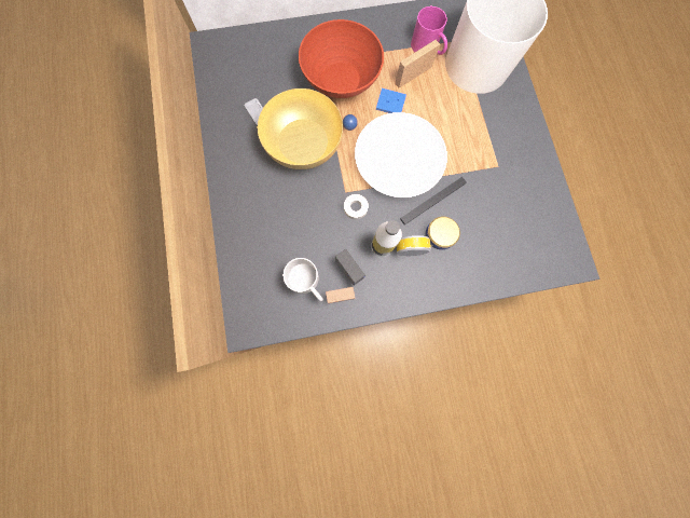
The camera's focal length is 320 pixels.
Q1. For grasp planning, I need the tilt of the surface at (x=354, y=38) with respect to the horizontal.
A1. 59 degrees

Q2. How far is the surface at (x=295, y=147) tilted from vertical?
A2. 90 degrees

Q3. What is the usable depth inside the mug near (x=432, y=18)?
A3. 8.6 cm

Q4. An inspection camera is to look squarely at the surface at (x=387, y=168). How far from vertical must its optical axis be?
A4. 0 degrees

